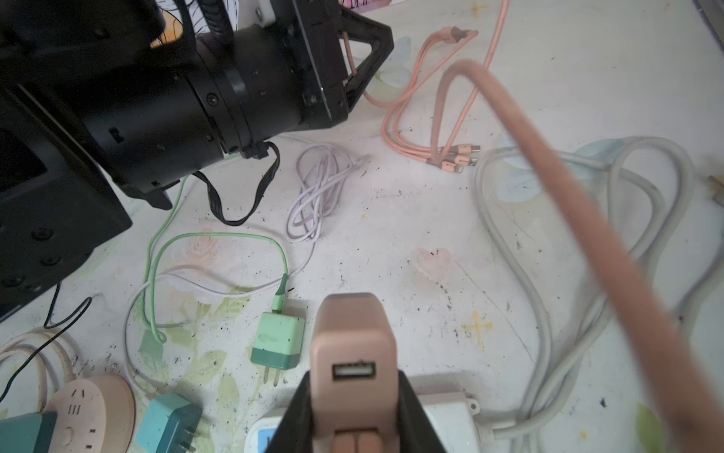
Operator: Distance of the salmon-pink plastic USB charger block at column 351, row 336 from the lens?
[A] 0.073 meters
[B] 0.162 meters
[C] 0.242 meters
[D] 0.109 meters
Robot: A
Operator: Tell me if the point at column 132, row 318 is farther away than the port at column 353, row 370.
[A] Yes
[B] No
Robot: A
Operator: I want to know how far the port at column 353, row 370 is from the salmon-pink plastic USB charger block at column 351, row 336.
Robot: 0.010 meters
